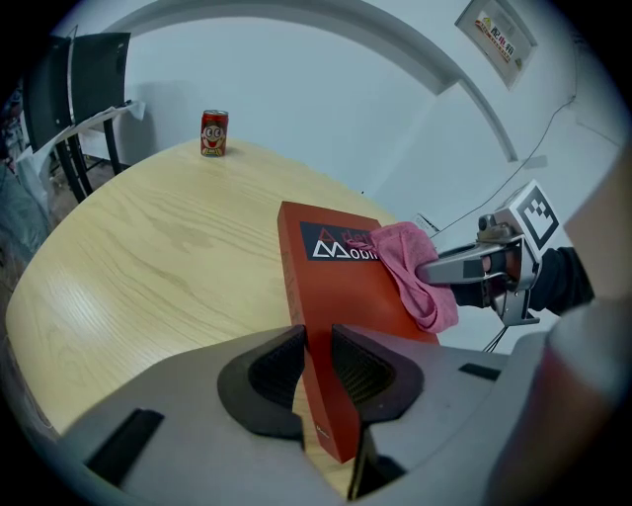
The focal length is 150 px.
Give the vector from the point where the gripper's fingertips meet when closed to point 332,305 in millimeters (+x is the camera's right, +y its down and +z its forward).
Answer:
(5, -7, 11)

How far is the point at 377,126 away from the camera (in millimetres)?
646

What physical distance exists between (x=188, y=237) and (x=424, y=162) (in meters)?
1.051

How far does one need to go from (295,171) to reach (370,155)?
2.253 ft

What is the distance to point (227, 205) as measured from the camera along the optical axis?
7.13 inches

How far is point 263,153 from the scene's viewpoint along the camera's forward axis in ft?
1.046

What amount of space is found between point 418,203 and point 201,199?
108.8 centimetres

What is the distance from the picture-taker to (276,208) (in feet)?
0.709

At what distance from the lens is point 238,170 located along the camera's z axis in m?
0.239

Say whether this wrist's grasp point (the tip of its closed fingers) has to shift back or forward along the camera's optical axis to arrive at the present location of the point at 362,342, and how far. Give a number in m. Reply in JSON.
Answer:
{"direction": "back", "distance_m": 0.031}

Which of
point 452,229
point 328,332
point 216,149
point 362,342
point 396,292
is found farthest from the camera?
point 452,229

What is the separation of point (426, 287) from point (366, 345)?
0.414 ft

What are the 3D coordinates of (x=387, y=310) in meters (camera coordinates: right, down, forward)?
(0.075, 0.062, 0.142)

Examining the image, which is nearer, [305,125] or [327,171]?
[305,125]

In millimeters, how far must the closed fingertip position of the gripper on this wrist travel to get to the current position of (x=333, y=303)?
16

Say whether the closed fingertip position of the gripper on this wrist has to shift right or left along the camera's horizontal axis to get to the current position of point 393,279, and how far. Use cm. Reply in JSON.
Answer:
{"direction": "right", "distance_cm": 8.9}

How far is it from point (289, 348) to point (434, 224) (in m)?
1.221

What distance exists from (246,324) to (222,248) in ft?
0.272

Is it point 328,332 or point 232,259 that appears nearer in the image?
point 328,332

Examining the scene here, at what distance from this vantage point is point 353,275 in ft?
0.493

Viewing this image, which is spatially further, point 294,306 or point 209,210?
point 209,210

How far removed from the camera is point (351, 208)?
316 millimetres

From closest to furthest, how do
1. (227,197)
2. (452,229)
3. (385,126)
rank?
(227,197) < (385,126) < (452,229)

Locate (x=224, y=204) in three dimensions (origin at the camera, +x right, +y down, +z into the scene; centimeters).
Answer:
(-12.5, -6.5, 18.0)

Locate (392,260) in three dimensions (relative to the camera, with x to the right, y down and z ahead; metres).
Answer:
(0.096, 0.011, 0.176)

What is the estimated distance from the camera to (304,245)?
0.480ft

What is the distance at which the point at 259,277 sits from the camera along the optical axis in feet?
0.471
